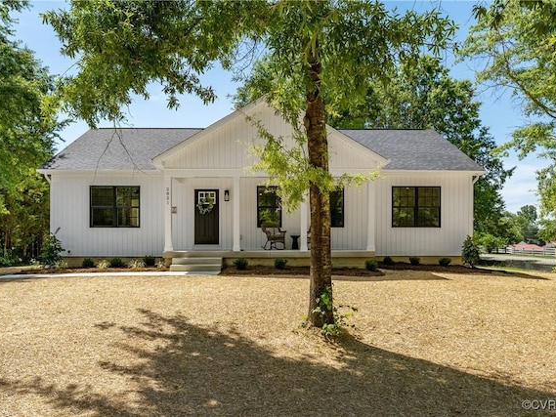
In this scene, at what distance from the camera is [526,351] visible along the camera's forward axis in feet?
17.4

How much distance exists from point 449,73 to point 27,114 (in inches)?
1091

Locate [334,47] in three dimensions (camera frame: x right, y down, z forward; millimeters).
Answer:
(632, -1801, 4361)

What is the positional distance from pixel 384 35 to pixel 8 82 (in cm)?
1232

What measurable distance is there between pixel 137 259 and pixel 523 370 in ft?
37.8

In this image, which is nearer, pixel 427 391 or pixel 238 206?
pixel 427 391

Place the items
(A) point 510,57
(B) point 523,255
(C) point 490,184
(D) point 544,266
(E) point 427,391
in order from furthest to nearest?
(B) point 523,255 > (C) point 490,184 > (D) point 544,266 > (A) point 510,57 > (E) point 427,391

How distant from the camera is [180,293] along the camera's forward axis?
8.20 meters

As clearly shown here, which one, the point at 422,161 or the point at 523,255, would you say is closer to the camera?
the point at 422,161

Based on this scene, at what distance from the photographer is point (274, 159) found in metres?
5.75

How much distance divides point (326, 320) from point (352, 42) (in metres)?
3.79

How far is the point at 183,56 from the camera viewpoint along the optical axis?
19.0ft

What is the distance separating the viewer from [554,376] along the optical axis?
178 inches

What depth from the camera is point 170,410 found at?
3.55 m

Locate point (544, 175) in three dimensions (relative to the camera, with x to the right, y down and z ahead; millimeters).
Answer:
(9448, -1177, 13972)

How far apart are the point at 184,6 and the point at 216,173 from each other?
22.8 feet

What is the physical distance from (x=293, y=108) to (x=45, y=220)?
18.6 meters

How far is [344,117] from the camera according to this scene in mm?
26591

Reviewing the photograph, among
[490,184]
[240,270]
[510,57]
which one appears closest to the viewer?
[240,270]

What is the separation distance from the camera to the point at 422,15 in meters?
4.52

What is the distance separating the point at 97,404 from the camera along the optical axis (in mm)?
3626

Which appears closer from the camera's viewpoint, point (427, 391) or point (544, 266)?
point (427, 391)

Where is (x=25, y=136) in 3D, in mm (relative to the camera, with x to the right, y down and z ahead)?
(-10312, -2956, 15721)
